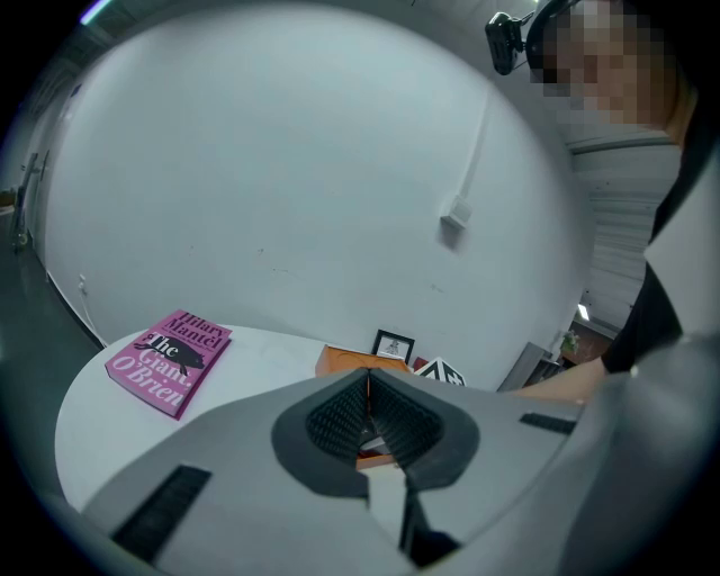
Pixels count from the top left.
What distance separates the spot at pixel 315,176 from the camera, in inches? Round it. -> 17 in
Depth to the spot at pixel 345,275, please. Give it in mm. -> 514 mm
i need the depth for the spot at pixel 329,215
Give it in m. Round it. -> 0.46 m
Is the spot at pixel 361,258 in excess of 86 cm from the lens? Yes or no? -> no
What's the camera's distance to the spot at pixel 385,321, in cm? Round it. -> 58 cm
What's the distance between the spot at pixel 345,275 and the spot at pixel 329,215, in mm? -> 183 mm
